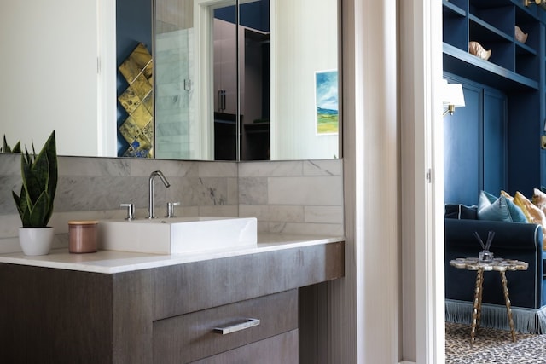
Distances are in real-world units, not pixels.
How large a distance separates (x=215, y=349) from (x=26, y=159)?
0.84m

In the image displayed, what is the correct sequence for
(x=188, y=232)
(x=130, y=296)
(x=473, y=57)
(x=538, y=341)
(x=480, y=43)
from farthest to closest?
(x=480, y=43) > (x=473, y=57) > (x=538, y=341) > (x=188, y=232) > (x=130, y=296)

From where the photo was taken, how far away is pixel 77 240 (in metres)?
2.03

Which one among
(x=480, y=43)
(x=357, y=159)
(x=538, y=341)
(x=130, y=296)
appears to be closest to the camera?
(x=130, y=296)

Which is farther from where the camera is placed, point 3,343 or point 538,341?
point 538,341

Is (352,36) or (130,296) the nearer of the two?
(130,296)

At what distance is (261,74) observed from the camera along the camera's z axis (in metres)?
2.98

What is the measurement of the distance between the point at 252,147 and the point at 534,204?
3.46m

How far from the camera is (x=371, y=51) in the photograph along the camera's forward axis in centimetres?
280

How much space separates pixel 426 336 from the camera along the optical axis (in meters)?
2.88

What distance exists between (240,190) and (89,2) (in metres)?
1.12

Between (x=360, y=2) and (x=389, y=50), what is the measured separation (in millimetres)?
266

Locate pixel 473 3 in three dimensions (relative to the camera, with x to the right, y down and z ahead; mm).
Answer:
(1948, -1729, 6414)

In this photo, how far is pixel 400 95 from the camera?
9.83 ft

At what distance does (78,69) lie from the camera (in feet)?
7.34

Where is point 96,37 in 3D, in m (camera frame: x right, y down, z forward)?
(-0.61, -0.50, 2.30)

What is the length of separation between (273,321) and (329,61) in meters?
1.11

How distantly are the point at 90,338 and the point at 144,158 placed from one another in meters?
0.97

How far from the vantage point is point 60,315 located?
1.78 m

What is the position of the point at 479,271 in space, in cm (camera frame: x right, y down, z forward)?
(130, 57, 418)

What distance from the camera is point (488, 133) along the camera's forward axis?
6.62 meters

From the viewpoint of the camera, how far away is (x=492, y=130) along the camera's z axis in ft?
22.1

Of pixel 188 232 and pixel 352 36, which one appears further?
pixel 352 36
